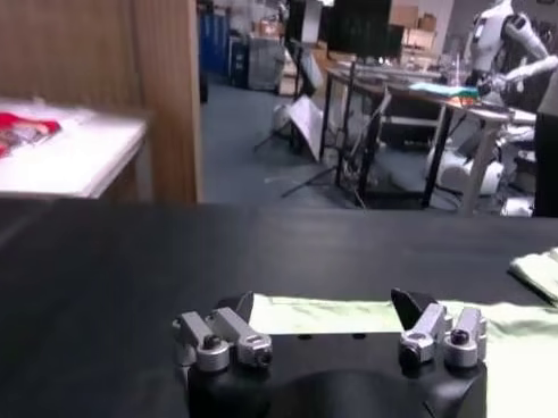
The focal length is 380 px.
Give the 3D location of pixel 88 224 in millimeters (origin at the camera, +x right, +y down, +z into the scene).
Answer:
(-234, 19, 479)

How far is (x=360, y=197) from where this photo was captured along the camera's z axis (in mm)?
2411

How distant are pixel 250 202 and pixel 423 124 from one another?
7.741ft

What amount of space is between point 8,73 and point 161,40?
0.510m

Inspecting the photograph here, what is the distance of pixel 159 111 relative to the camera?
1.091 m

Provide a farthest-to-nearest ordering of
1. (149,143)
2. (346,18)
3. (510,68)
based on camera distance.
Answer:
(510,68) → (346,18) → (149,143)

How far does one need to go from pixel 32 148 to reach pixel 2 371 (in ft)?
1.750

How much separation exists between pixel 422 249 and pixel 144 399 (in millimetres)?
361

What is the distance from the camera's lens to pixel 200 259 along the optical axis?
427 millimetres

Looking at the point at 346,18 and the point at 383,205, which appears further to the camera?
the point at 383,205

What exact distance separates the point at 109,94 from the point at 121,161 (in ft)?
1.983

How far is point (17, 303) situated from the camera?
350 mm

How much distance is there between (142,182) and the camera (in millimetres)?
1107

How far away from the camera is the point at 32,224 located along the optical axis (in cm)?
47.1

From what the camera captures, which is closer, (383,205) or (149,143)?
(149,143)

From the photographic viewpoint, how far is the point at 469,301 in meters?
0.389

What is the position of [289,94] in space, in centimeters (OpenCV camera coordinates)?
(17.4, -180.0, 590.8)

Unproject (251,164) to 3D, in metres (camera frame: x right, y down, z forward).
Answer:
(-0.213, -0.363, 3.063)

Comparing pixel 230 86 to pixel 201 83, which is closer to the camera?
pixel 201 83

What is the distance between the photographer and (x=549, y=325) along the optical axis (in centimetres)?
34.0

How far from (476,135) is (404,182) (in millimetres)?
669

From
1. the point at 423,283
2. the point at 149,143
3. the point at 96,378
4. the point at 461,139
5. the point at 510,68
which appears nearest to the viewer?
the point at 96,378

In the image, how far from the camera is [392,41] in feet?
11.946
